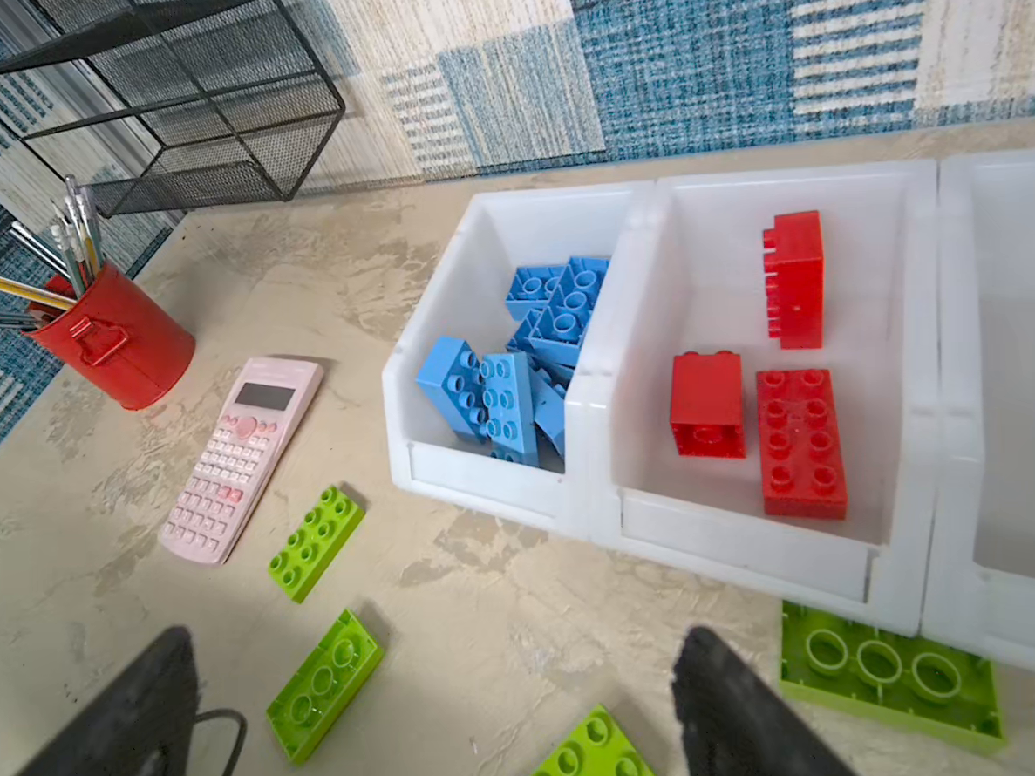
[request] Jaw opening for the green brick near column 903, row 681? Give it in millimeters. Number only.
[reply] 29
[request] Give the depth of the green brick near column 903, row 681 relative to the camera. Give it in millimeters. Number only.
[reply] 211
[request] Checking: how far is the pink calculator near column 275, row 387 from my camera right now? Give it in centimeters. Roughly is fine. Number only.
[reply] 47
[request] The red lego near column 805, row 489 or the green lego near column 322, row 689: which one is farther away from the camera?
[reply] green lego
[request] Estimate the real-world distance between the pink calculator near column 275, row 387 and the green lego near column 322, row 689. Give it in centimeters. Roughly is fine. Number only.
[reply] 22
